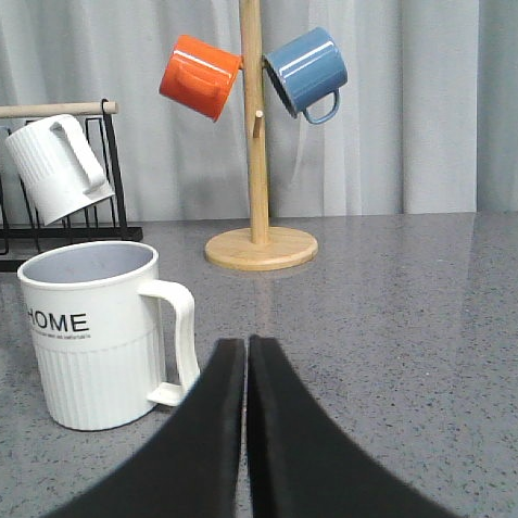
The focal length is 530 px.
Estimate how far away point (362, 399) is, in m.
0.343
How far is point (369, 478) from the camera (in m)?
0.062
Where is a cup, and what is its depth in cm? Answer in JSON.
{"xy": [60, 171], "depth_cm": 56.0}
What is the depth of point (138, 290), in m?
0.308
